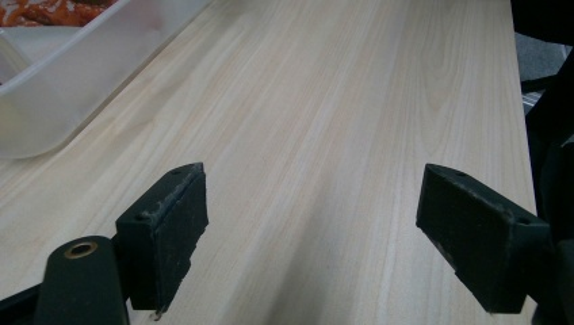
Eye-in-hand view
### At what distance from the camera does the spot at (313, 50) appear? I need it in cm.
23.2

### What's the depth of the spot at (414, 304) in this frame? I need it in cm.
13.9

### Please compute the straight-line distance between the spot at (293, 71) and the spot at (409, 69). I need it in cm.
9.6

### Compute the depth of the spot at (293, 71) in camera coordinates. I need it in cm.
21.6

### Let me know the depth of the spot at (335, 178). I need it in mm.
171

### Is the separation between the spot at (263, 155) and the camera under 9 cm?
no

